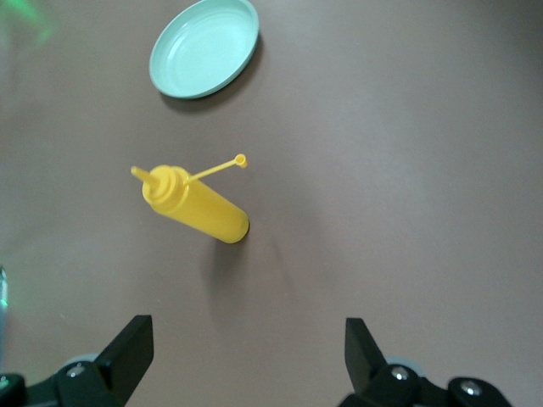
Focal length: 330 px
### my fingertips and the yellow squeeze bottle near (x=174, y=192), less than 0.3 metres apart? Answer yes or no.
Yes.

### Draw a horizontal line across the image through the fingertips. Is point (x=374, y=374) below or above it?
Below.

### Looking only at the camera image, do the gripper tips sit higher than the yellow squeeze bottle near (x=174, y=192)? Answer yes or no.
No.

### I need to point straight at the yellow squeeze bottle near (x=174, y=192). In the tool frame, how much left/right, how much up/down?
Left 0.076 metres, then up 0.055 metres.

